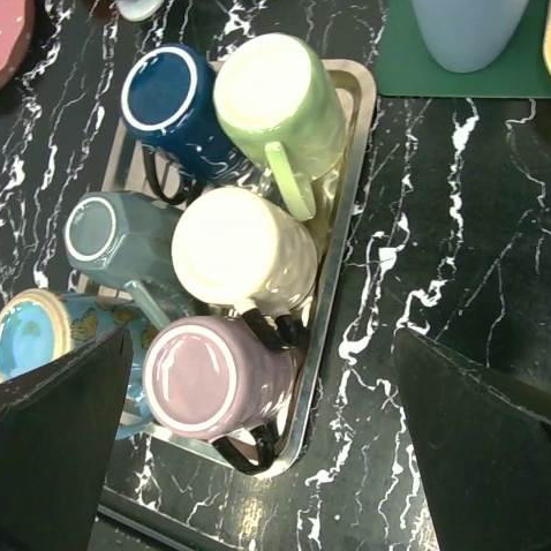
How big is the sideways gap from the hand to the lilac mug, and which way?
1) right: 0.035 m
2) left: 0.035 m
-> 2
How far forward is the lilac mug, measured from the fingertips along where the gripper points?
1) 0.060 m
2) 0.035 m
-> 1
